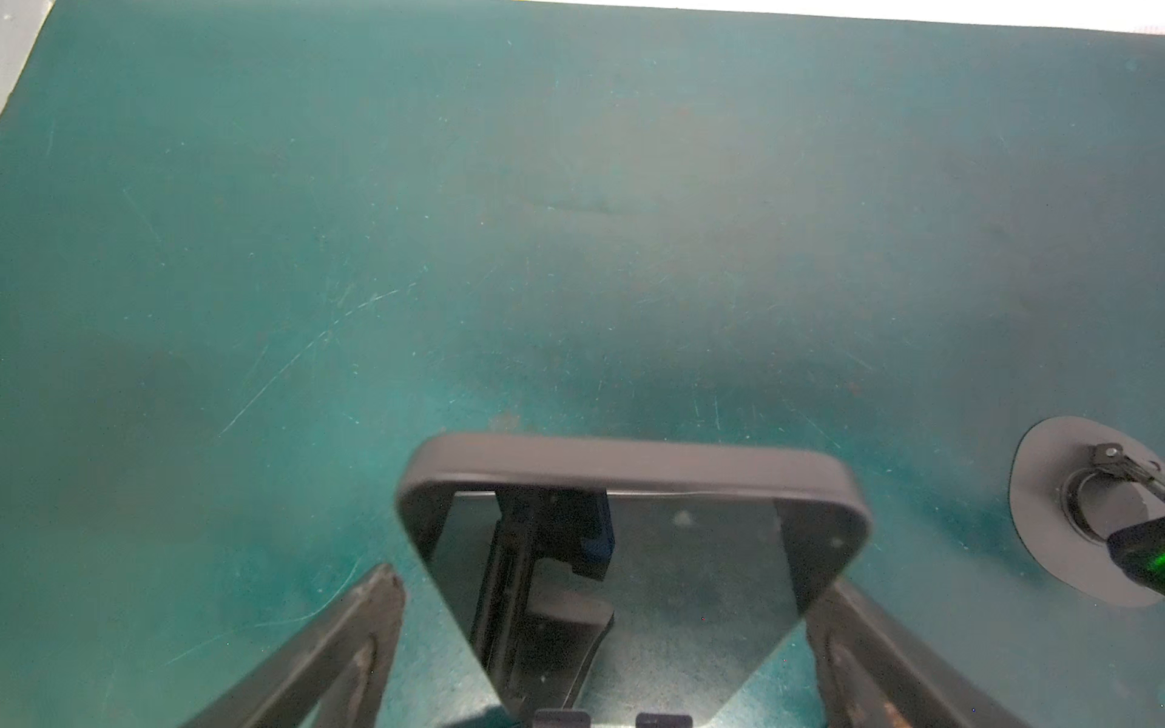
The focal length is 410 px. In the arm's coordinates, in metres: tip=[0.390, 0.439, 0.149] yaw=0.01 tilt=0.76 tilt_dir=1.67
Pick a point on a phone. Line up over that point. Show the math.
Phone: at (630, 460)
Spot straight below the gripper: (616, 528)
Error right in the image ~ 0.008 m
Error up in the image ~ 0.024 m
Image right, in the arm's axes = (cos(yaw), sin(yaw)) = (cos(0.01), sin(0.01)) = (1.000, 0.010)
Image up, in the arm's axes = (-sin(yaw), cos(yaw)) = (-0.010, 1.000)
Move = error right * image right + error up * image up = 0.008 * (1.000, 0.010) + 0.024 * (-0.010, 1.000) = (0.008, 0.024) m
New position = tip + move = (0.390, 0.439) + (0.008, 0.024) = (0.398, 0.463) m
Distance to move = sqrt(0.008**2 + 0.024**2) = 0.025 m
Lined up before moving (within 0.02 m)? 0.025 >= 0.02, so no
